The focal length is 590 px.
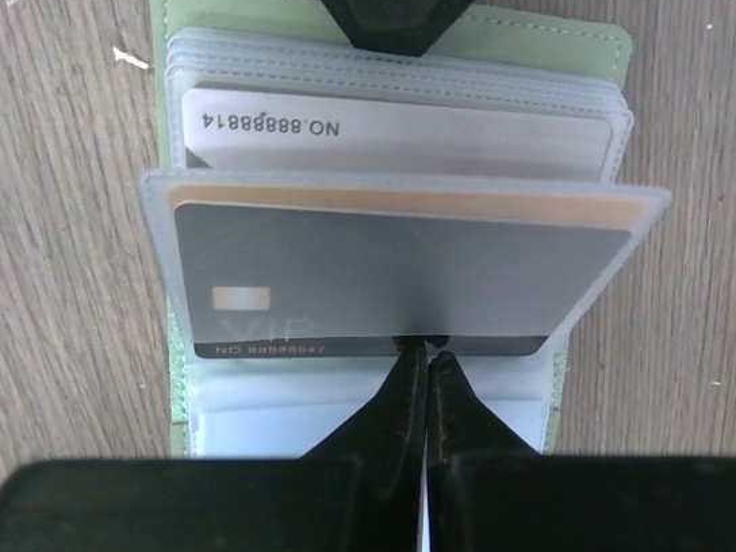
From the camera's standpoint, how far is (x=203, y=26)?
0.123 metres

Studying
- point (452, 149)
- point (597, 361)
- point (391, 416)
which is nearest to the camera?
point (391, 416)

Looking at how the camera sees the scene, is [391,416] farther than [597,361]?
No

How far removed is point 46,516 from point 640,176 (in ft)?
0.497

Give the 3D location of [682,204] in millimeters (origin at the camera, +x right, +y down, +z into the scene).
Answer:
(87, -20, 153)

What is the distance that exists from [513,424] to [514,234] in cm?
6.9

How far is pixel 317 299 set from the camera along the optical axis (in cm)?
12.3

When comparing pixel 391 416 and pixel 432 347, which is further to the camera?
pixel 432 347

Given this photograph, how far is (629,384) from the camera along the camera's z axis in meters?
0.169

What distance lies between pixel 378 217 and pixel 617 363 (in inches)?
4.00

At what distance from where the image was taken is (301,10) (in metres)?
0.124

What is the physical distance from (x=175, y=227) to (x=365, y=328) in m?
0.045

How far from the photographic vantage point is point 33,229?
0.443 feet

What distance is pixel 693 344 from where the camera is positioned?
0.551ft

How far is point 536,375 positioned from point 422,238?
2.58 inches

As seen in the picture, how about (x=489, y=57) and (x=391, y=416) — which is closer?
(x=391, y=416)

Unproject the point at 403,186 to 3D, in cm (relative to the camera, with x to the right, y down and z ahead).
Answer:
(0.6, -1.5, 10.1)

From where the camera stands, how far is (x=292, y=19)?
12.4 cm

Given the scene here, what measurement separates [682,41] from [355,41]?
3.37 inches

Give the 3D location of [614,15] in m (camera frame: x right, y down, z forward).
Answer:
(0.059, -0.062, 0.135)

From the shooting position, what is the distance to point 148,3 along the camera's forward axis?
12.4cm

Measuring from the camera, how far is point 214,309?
0.413 feet

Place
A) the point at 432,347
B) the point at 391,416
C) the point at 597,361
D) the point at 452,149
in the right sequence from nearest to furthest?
the point at 391,416, the point at 452,149, the point at 432,347, the point at 597,361
